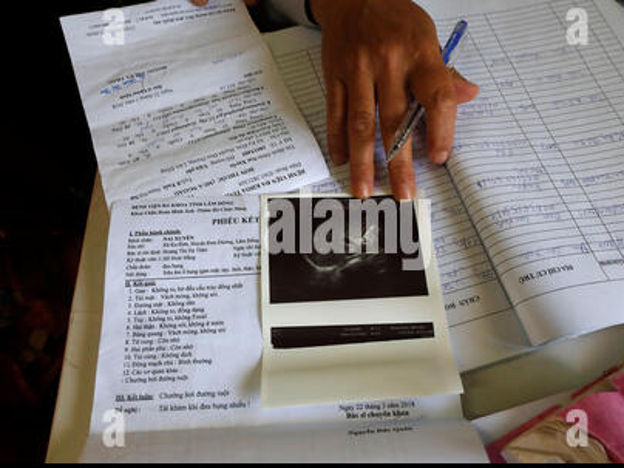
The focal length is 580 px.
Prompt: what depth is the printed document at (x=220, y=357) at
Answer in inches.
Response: Roughly 13.3 inches.

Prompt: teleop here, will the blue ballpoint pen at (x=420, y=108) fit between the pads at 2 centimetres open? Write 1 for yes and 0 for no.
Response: 1

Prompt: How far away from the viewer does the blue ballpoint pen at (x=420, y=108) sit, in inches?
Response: Roughly 16.0 inches.

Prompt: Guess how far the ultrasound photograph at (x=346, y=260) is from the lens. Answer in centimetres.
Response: Roughly 36.4 centimetres.

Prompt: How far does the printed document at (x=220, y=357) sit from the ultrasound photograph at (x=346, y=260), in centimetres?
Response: Roughly 9.6 centimetres.

